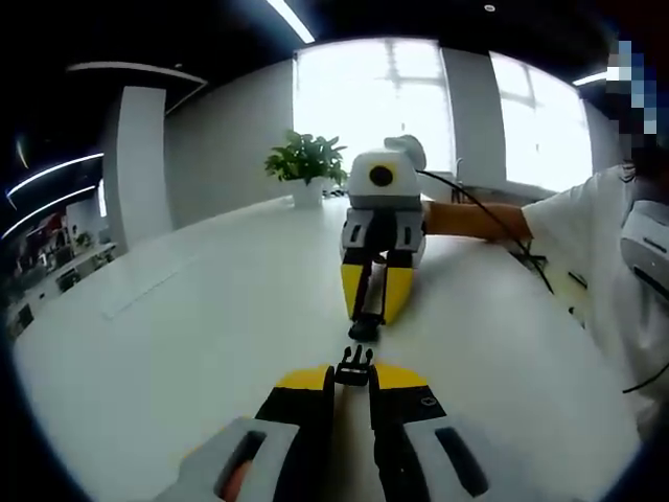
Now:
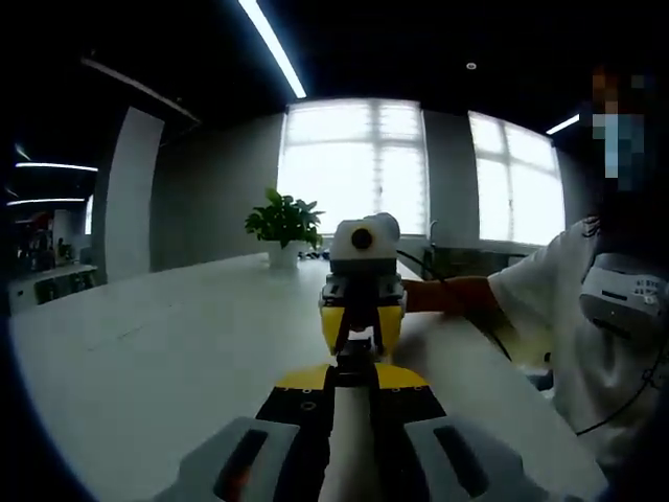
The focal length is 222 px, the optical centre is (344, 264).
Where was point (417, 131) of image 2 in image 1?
[437, 68]
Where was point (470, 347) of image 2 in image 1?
[513, 283]
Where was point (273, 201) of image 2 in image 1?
[292, 141]
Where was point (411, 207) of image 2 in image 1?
[436, 144]
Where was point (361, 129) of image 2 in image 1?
[377, 67]
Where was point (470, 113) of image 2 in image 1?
[492, 54]
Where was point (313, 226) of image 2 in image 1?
[336, 162]
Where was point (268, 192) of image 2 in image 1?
[285, 134]
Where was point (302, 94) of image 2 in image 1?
[310, 39]
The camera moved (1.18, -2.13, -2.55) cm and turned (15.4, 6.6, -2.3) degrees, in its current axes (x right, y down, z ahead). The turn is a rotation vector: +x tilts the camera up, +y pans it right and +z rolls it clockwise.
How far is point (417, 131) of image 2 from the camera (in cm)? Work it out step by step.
Match in image 1: (437, 68)
Lens distortion: too large to triangulate
Estimated depth ≈ 221.4 cm
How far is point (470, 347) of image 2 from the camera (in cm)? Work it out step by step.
Match in image 1: (513, 283)
Lens distortion: too large to triangulate
Estimated depth ≈ 25.7 cm
